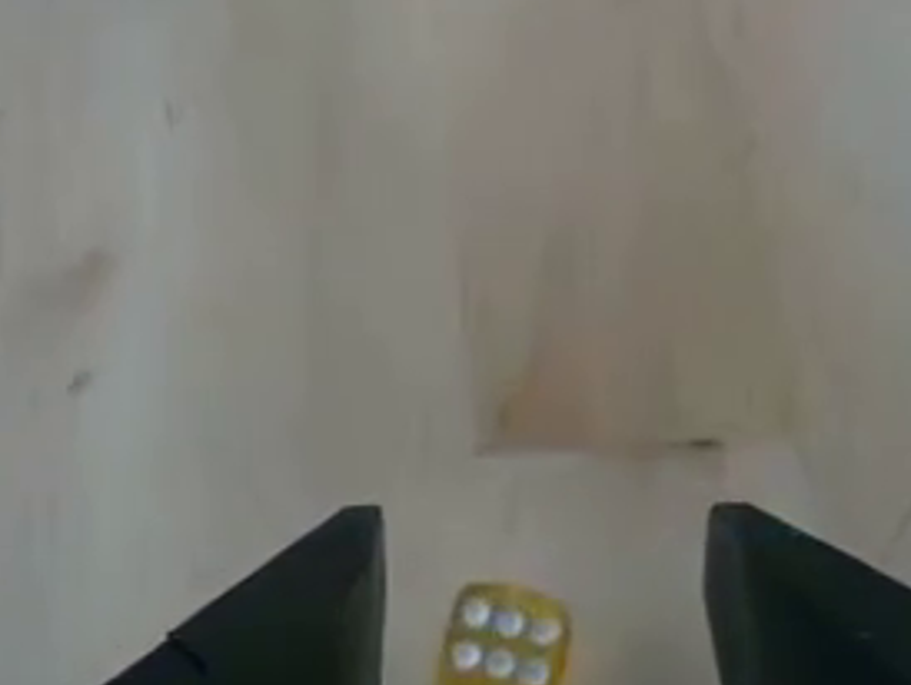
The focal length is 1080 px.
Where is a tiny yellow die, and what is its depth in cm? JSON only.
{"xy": [507, 630], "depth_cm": 13.3}
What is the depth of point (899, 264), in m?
0.16
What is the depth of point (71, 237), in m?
0.16
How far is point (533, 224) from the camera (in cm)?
16.2
